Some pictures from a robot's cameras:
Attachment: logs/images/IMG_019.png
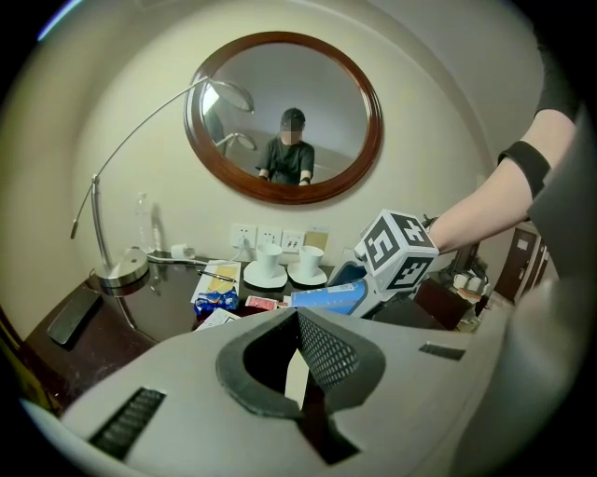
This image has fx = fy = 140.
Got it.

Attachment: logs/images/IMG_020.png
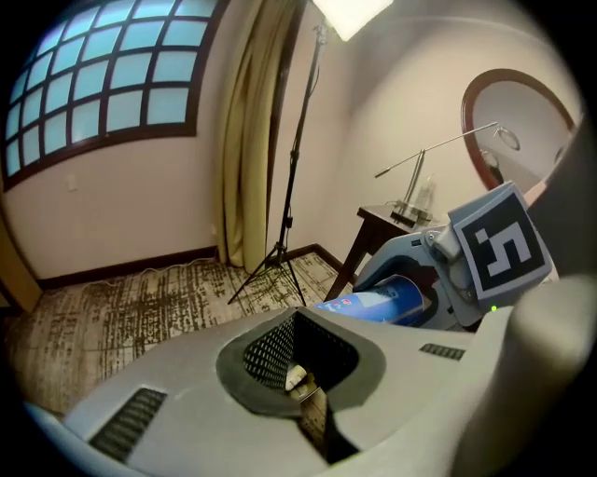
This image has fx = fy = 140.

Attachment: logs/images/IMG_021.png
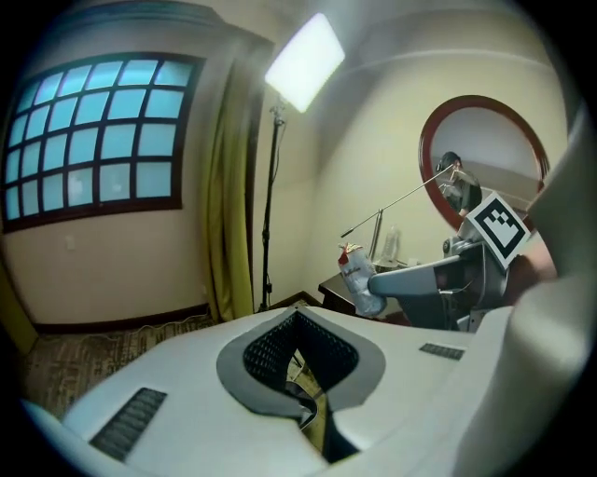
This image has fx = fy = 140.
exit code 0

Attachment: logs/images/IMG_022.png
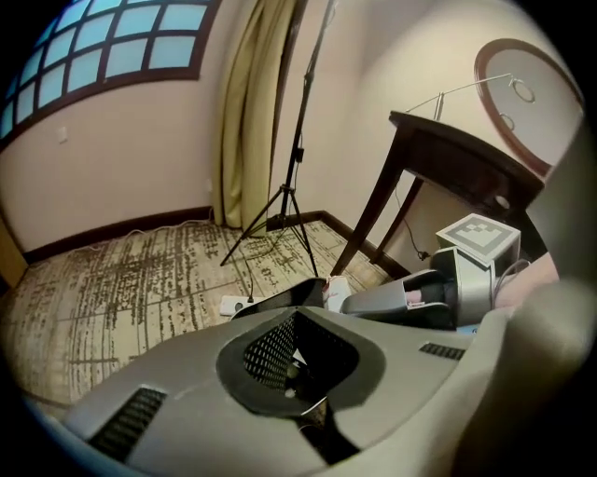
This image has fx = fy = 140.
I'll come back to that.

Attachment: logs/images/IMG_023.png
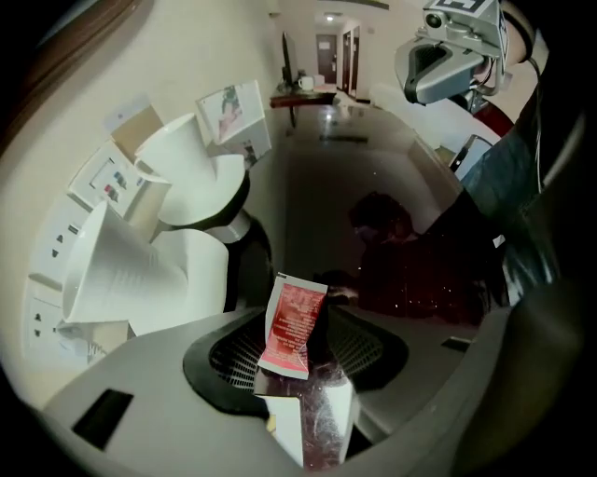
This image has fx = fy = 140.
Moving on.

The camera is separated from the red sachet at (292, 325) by 88mm.
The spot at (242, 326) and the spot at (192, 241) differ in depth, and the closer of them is the spot at (242, 326).
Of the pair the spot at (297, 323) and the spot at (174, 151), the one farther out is the spot at (174, 151).
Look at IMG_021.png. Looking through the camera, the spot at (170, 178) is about 675mm away.
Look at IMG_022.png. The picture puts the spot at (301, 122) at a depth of 415mm.
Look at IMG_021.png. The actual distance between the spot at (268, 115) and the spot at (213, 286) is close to 1232mm.
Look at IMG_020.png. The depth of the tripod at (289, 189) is 561mm.
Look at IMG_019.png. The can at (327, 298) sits 241mm from the camera.
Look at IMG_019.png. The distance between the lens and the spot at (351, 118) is 465mm.
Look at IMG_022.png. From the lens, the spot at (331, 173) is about 1048mm away.
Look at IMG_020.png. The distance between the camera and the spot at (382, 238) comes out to 362mm.
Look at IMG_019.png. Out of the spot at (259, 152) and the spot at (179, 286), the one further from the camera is the spot at (259, 152).
